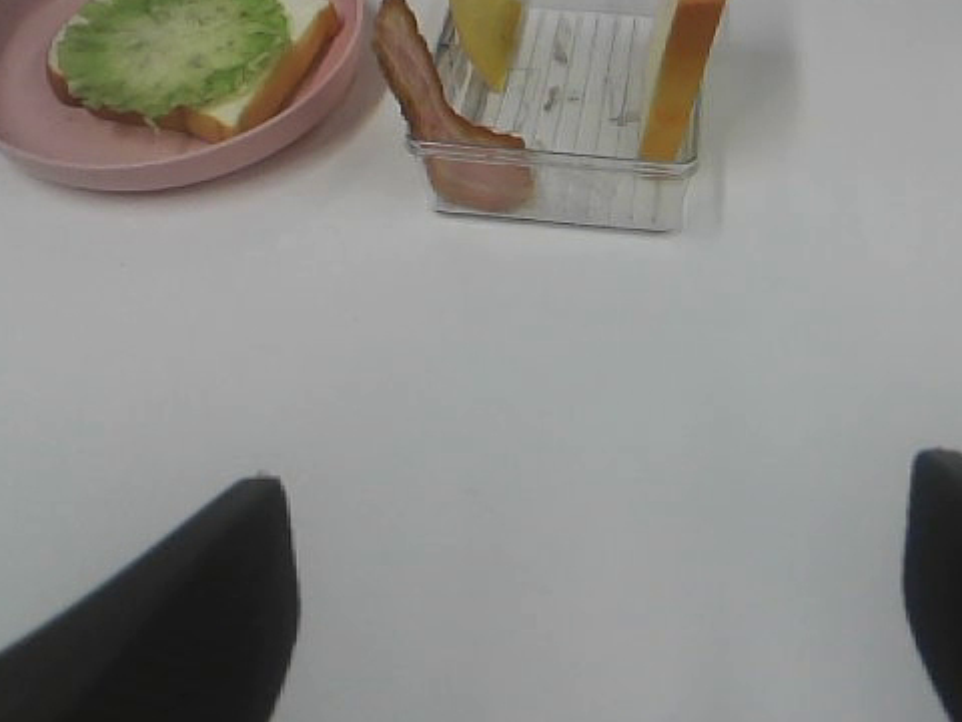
If I'm looking through this camera, how far away is the bacon strip located at [490, 187], in centimetres? Roughly is fine. Spell it out.
Answer:
Forty-six centimetres.
How far must the arm move sideways so the gripper is aligned with the bacon strip located at [490, 187], in centimetres? Roughly is fine. Spell it out.
Answer:
Left: four centimetres.
